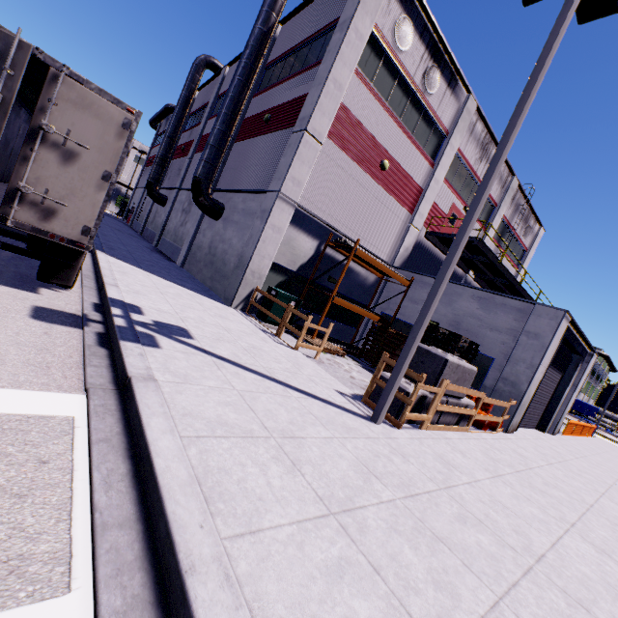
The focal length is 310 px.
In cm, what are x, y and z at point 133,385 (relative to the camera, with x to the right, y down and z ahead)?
(-217, 95, 383)

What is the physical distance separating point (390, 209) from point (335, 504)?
49.6ft

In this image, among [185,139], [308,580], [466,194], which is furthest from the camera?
[185,139]

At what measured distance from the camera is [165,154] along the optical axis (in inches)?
1001

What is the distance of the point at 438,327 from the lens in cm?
1213

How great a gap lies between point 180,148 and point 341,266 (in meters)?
23.2

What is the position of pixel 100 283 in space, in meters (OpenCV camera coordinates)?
(-5.56, -0.68, 8.26)

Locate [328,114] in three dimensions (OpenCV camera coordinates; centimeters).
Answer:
(78, -765, 1215)

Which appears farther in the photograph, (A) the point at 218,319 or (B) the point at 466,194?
(B) the point at 466,194

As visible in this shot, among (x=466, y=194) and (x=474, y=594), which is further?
(x=466, y=194)

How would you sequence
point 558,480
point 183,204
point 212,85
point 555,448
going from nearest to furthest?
point 558,480 < point 555,448 < point 183,204 < point 212,85

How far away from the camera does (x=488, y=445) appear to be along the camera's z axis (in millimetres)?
8523

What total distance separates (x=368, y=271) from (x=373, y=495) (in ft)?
44.5

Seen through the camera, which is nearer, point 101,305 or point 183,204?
point 101,305

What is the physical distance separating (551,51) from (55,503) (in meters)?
9.69

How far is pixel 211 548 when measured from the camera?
2.20 m

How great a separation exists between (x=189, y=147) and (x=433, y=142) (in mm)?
19815

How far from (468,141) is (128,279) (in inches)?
754

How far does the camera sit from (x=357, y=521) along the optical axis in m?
3.19

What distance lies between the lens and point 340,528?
9.79 feet

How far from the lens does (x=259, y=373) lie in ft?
20.6

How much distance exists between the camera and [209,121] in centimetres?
2372

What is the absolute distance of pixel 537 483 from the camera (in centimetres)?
711
